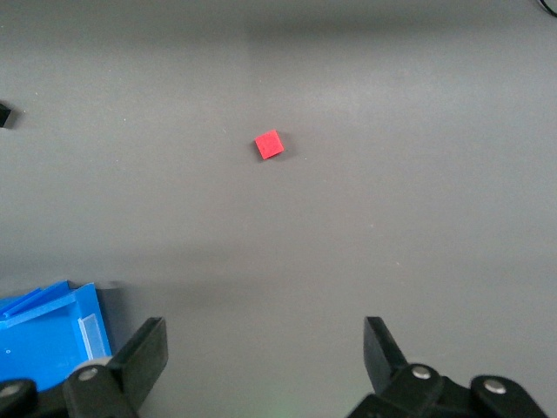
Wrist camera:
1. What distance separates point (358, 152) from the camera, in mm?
569 mm
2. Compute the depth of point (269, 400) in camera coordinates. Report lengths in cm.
65.1 cm
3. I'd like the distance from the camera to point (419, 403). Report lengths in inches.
3.6 in
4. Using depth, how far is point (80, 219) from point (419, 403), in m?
0.634 m
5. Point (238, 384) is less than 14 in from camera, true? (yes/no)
no
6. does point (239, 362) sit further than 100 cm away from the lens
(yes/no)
no
